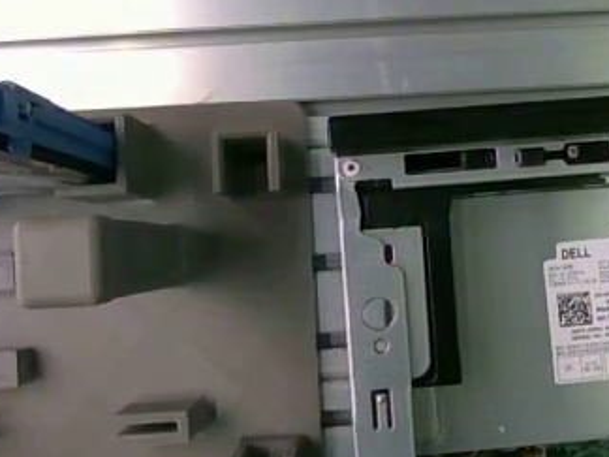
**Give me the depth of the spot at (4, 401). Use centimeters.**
From the viewpoint of this photo, the spot at (4, 401) is 39 centimeters away.

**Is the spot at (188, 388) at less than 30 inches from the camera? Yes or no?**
Yes.

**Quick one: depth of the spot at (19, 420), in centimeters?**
The camera sees the spot at (19, 420) at a depth of 39 centimeters.

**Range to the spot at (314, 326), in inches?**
The range from the camera to the spot at (314, 326) is 15 inches.

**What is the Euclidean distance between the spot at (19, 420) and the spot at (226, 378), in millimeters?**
As the crow flies, the spot at (19, 420) to the spot at (226, 378) is 105 millimeters.

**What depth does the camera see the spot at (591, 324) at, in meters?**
The spot at (591, 324) appears at a camera distance of 0.22 meters.

